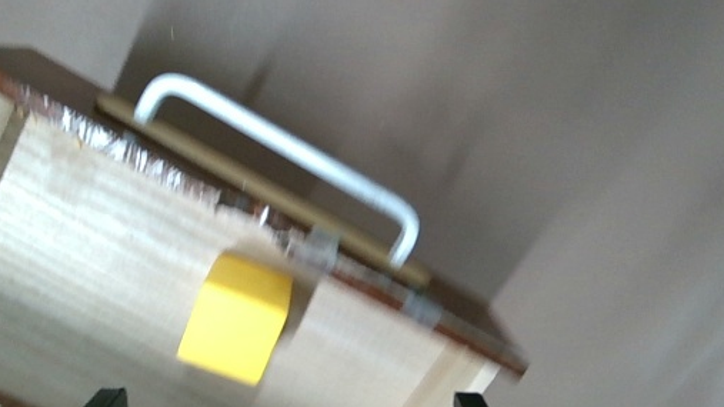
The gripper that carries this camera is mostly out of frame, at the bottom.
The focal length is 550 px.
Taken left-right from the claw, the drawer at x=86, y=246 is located 0.14 m to the left.
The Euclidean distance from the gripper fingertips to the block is 0.15 m.
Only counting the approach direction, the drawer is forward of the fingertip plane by 0.18 m.
